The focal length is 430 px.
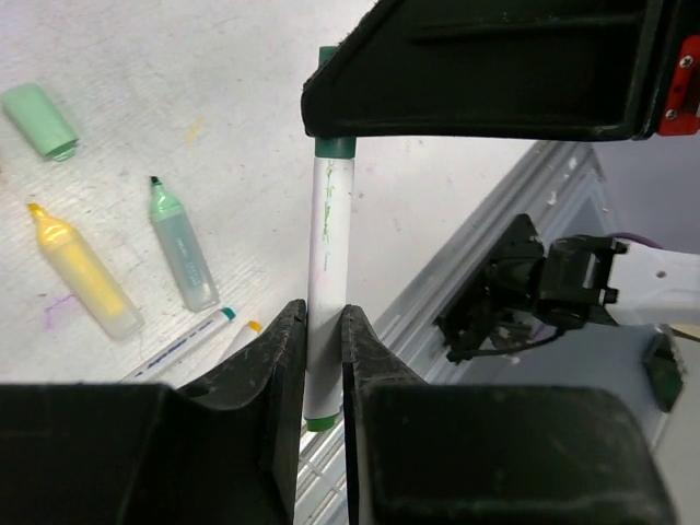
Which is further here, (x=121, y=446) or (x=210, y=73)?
(x=210, y=73)

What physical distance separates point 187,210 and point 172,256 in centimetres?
3.8

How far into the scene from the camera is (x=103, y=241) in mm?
294

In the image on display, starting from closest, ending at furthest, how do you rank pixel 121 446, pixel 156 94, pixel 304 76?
pixel 121 446, pixel 156 94, pixel 304 76

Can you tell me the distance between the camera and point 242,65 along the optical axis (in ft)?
1.140

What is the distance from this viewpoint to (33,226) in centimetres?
27.2

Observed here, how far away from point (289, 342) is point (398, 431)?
0.076 metres

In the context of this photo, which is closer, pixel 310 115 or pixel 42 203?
pixel 310 115

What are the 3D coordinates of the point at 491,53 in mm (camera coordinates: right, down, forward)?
(36, -51, 101)

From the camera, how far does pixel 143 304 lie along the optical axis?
1.015 ft

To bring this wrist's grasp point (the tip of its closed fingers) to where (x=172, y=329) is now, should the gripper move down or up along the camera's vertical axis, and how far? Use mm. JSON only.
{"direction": "down", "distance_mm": 30}

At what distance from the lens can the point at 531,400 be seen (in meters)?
0.034

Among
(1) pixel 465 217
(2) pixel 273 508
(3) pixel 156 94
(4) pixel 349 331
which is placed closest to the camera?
(2) pixel 273 508

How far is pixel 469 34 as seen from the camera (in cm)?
10.0

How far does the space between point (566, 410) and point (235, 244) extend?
33.0 centimetres

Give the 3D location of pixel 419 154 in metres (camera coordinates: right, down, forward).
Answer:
(0.082, -0.118, 0.453)

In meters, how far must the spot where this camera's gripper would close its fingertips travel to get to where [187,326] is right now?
0.211

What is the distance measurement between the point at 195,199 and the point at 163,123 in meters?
0.060

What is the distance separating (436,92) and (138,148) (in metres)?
0.264

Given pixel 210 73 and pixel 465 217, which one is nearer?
pixel 210 73

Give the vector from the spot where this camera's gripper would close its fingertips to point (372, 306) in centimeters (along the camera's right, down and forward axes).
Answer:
(3.5, 2.2, 27.2)

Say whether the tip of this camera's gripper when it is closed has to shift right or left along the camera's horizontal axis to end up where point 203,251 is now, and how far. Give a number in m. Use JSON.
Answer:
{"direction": "left", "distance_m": 0.101}

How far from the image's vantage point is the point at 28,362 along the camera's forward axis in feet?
0.892

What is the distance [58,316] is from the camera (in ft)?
0.920

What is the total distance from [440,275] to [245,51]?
11.45 inches

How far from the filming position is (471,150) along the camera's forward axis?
0.497 m

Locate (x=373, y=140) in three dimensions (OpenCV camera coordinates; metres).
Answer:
(0.031, -0.123, 0.420)
